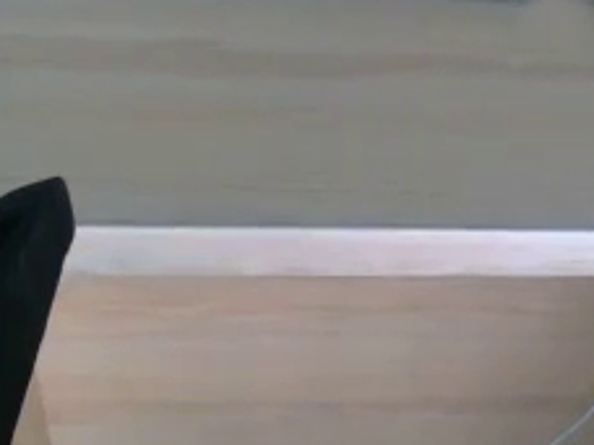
- I'd like the distance from the camera to the spot at pixel <524, 115>. Round it.
- 32 cm
- how far between the spot at pixel <287, 178> and the counter seen at <290, 107>
Round it.
- 5 cm
- How far is the spot at pixel <160, 147> to the spot at pixel <524, 115>? Round it.
- 14 cm
- For this image, determine the depth of the counter seen at <290, 107>. Round it.
- 32 cm
- distance from the spot at pixel <433, 139> to the spot at pixel <74, 162>? Round it.
- 12 cm
- Camera-to-spot at pixel <160, 147> range? Round it.
- 29 cm
